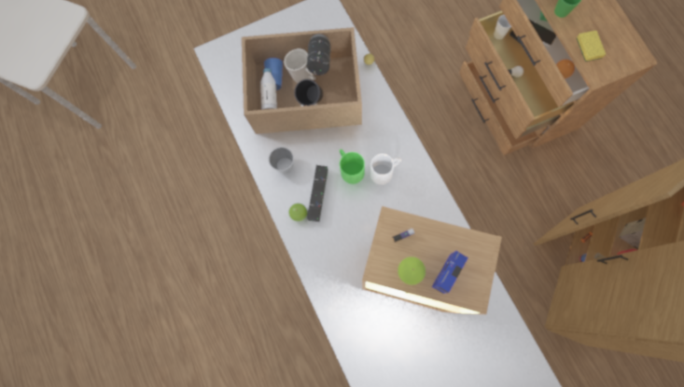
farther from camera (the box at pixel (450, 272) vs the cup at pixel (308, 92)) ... The cup
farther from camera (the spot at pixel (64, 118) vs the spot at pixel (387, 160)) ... The spot at pixel (64, 118)
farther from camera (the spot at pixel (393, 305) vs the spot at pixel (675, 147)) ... The spot at pixel (675, 147)
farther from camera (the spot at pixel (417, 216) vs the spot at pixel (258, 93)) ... The spot at pixel (258, 93)
